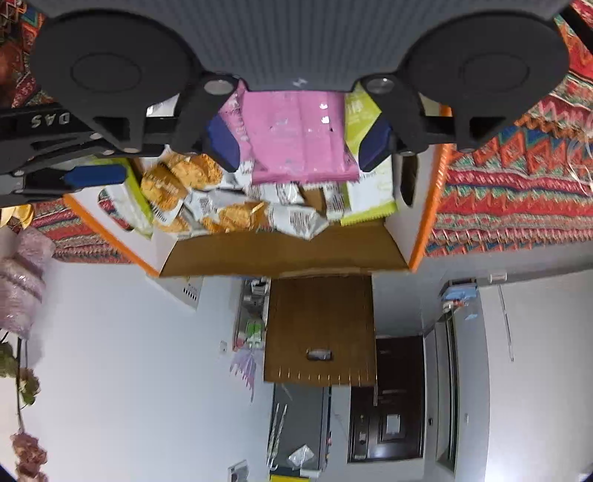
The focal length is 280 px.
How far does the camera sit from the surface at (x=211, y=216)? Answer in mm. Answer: 288 millimeters
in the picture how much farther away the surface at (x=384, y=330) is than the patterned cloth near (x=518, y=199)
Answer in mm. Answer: 3558 millimeters
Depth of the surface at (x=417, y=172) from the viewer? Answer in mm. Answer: 192 millimeters
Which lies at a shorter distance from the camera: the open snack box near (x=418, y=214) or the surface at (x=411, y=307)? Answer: the open snack box near (x=418, y=214)
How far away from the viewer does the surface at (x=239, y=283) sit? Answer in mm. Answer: 1956 millimeters
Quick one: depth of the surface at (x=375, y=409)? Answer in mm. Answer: 3593 millimeters
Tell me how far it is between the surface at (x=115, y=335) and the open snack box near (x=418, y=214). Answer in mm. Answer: 1016 millimeters
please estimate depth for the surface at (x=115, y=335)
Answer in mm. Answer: 785 millimeters
